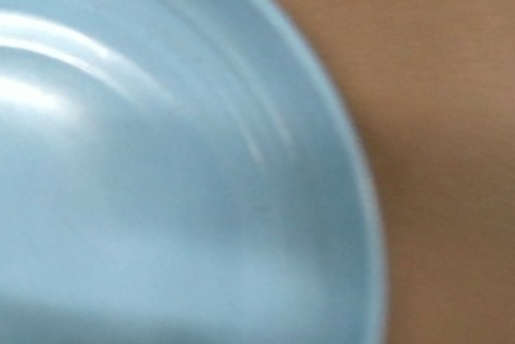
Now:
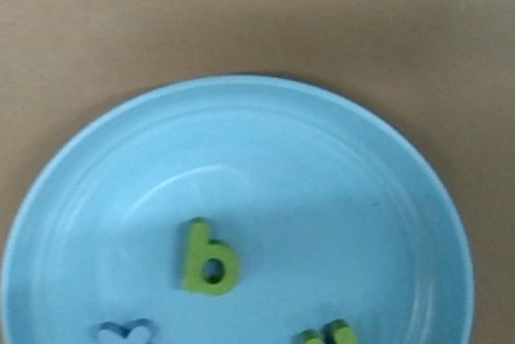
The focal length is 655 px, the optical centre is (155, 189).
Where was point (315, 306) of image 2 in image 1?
[116, 339]
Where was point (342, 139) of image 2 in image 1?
[237, 72]
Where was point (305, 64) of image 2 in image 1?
out of view
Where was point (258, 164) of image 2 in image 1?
[93, 73]
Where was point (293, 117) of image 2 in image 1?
[169, 6]
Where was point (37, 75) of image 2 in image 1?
out of view
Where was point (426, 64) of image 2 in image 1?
[417, 8]
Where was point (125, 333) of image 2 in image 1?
out of view
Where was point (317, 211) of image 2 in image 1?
[163, 186]
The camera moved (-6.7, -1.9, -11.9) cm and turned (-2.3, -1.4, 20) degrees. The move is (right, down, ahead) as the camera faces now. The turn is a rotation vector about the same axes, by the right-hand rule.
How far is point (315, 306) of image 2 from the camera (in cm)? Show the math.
Same point in image 1: (116, 339)
Lens distortion: small
Corrected for the turn = (116, 339) rotated by (2.3, 1.4, -20) degrees = (181, 314)
Disparity in x = 181 − 315 = -134 px
Pixels from centre = 181 − 155 = 26 px
Depth = (focal length × move right − pixels from centre × move ahead) ÷ disparity = (655 × (-6.7) − 26 × (-11.9)) ÷ (-134) = (-4388.5 − (-309.4)) ÷ (-134) = -4079.1 ÷ (-134) = 30.4 cm
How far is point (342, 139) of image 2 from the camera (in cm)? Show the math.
Same point in image 1: (237, 72)
Lens distortion: small
Corrected for the turn = (237, 72) rotated by (2.3, 1.4, -20) degrees = (204, 21)
Disparity in x = 204 − 342 = -138 px
Pixels from centre = 204 − 155 = 49 px
Depth = (focal length × move right − pixels from centre × move ahead) ÷ disparity = (655 × (-6.7) − 49 × (-11.9)) ÷ (-138) = (-4388.5 − (-583.1)) ÷ (-138) = -3805.4 ÷ (-138) = 27.6 cm
